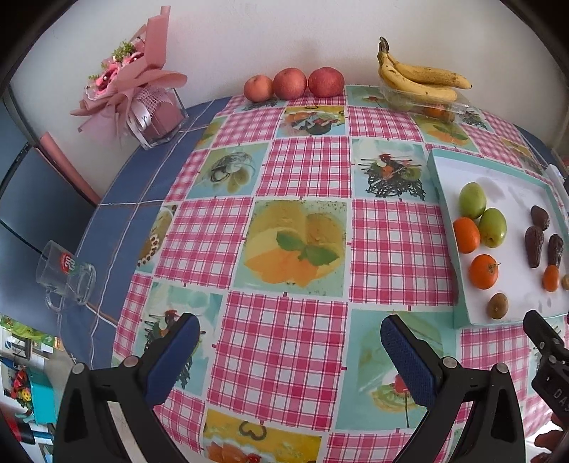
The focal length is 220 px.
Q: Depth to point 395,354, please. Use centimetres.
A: about 8.4cm
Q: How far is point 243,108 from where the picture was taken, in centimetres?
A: about 40.0cm
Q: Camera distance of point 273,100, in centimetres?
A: about 40.4cm
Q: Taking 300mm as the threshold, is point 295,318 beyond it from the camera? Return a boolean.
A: false
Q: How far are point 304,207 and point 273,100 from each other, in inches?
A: about 12.9in
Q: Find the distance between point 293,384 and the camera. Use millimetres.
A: about 165mm
